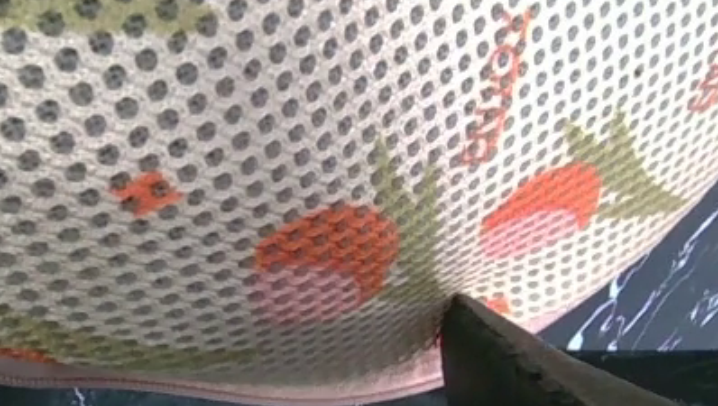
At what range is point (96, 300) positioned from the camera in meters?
0.09

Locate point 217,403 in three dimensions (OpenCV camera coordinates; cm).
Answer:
(-3.8, 5.3, 20.3)

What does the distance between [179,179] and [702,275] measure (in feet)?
1.26

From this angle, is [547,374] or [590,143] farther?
[590,143]

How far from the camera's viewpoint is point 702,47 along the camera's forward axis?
13.5 centimetres

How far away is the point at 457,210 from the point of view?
0.12 meters

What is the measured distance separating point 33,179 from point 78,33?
0.01 meters

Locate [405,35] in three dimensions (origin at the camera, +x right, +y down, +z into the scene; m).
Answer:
(0.005, -0.020, 0.093)

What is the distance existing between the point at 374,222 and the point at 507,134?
25mm

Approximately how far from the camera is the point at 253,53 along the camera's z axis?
0.264ft

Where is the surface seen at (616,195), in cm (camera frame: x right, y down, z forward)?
(4.6, -0.1, 14.8)

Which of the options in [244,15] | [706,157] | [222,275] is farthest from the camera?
[706,157]

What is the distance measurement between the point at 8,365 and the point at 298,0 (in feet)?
0.18

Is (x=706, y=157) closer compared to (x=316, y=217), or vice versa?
(x=316, y=217)

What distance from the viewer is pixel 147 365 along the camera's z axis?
105mm

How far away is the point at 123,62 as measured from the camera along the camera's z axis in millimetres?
72

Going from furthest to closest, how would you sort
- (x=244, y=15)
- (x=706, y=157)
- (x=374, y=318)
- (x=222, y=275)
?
(x=706, y=157) > (x=374, y=318) > (x=222, y=275) > (x=244, y=15)

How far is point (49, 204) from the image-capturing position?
75 mm

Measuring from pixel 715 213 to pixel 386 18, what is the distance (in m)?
0.32

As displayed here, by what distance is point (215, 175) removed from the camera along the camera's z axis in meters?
0.09

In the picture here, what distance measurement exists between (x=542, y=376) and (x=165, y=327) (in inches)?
1.92

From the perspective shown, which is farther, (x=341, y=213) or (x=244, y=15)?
(x=341, y=213)

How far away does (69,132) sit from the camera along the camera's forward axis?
0.238 feet
